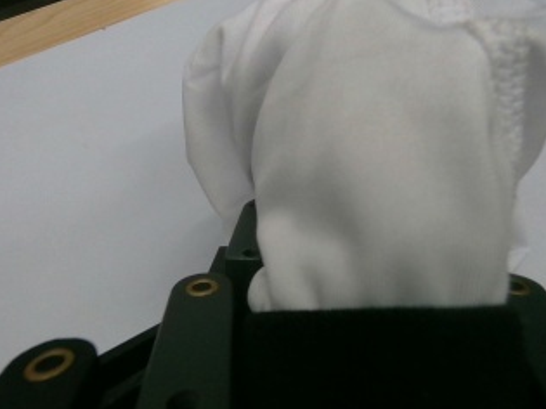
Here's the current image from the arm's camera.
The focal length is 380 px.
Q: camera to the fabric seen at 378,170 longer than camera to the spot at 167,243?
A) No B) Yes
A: A
